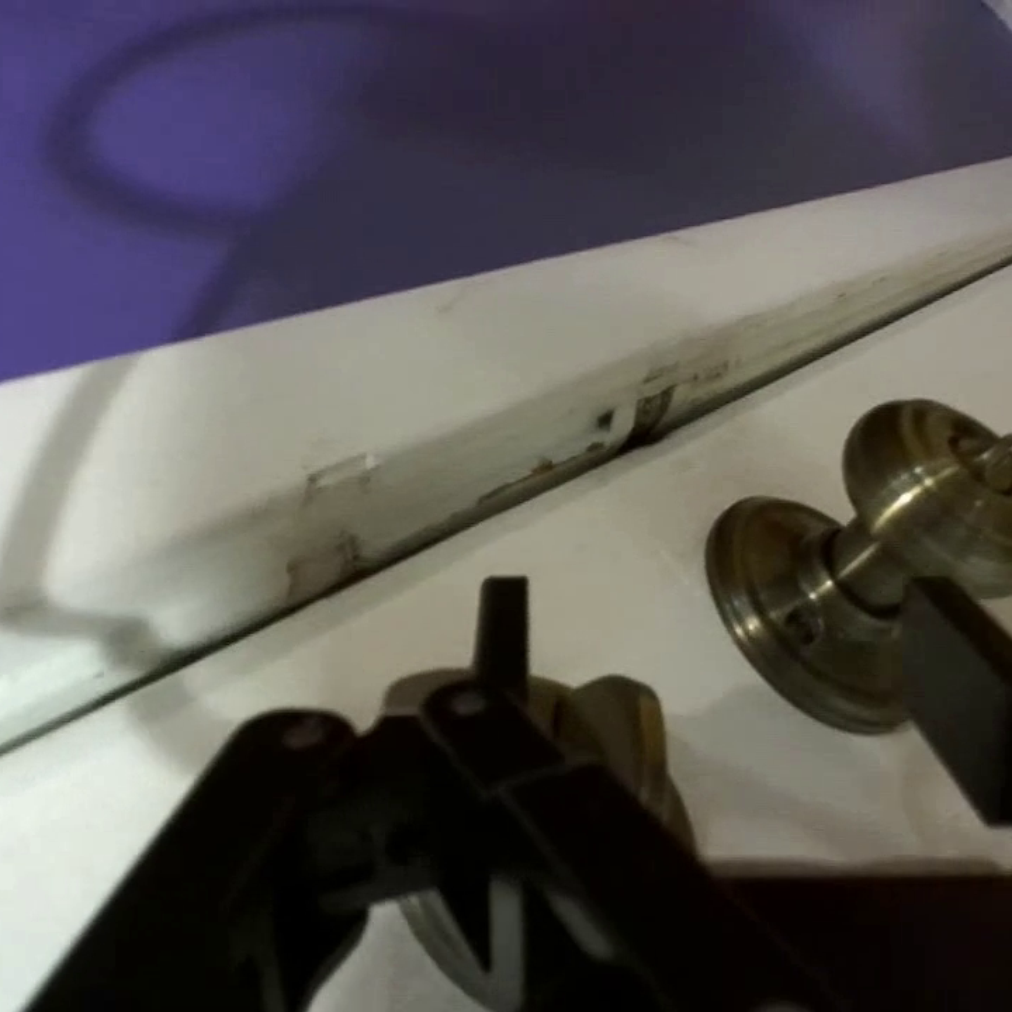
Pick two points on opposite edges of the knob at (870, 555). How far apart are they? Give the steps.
Physical size ≈ 7.6 cm
Edges: (760, 673), (988, 429)
Apparent size = √((988 − 760)² + (673 − 429)²) = 334 px
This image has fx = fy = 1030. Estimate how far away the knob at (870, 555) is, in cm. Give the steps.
Depth = focal length × physical size / apparent size = 1030 × 7.6 / 334 = 23.4 cm
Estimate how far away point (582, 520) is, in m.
0.24
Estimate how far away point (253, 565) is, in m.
0.18
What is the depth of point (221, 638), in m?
0.19
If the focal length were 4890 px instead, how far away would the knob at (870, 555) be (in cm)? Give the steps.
Depth = focal length × physical size / apparent size = 4890 × 7.6 / 334 = 111.3 cm
